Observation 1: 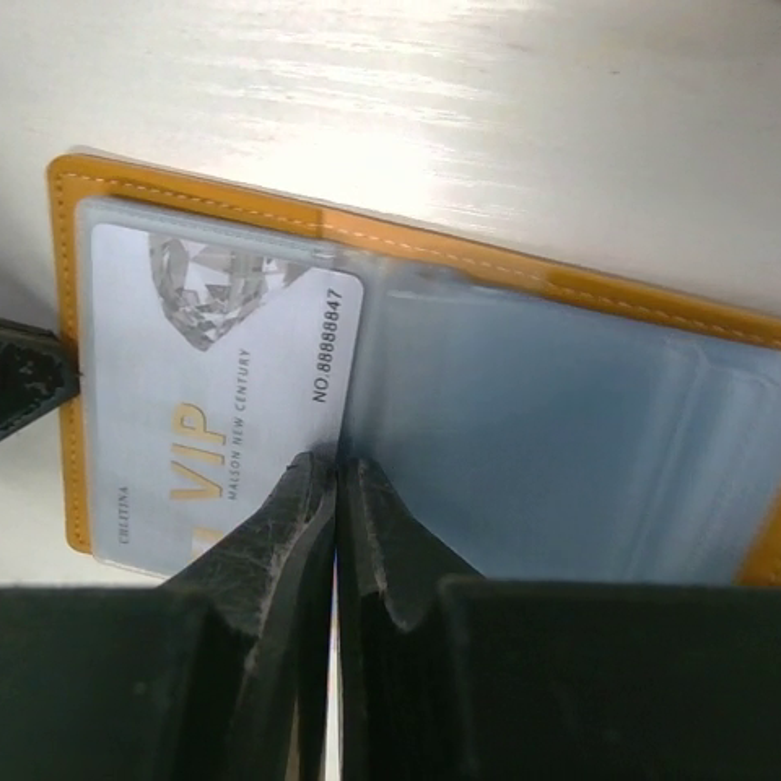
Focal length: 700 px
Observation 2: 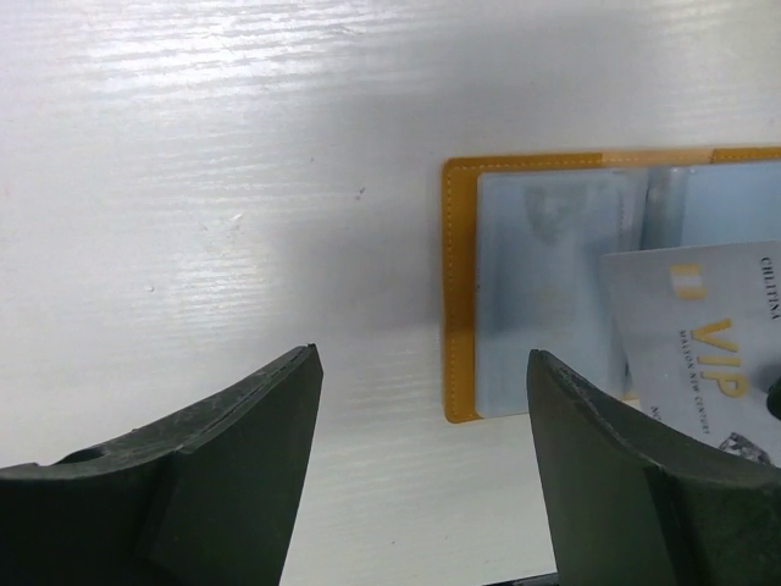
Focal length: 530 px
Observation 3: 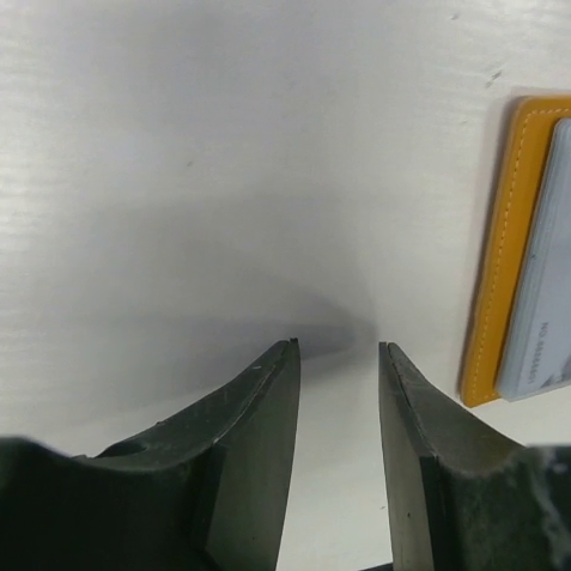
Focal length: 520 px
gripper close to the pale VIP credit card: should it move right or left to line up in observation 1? left
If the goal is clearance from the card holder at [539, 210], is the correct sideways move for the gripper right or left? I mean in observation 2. left
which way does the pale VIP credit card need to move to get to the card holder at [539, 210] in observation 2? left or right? left
